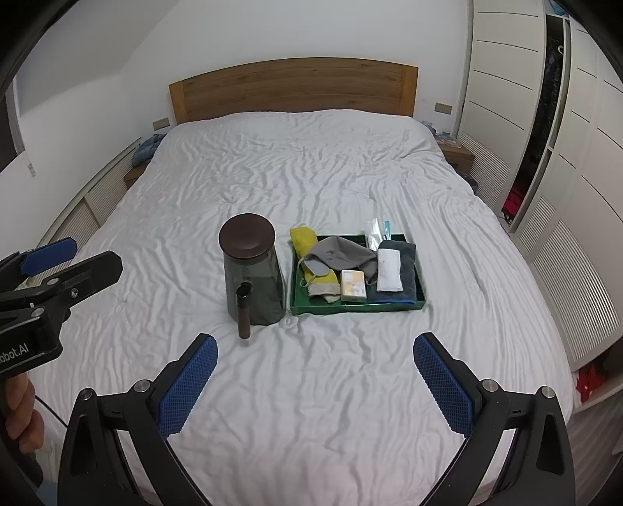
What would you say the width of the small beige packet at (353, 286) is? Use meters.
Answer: 0.056m.
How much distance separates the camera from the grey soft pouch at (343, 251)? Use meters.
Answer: 0.620m.
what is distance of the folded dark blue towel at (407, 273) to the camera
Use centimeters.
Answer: 54.0cm.
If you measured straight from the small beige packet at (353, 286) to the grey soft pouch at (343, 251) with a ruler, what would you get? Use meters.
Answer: 0.116m.
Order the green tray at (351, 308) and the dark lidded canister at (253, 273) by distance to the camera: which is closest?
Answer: The dark lidded canister.
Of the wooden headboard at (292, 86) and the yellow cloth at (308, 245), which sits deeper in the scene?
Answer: The wooden headboard.
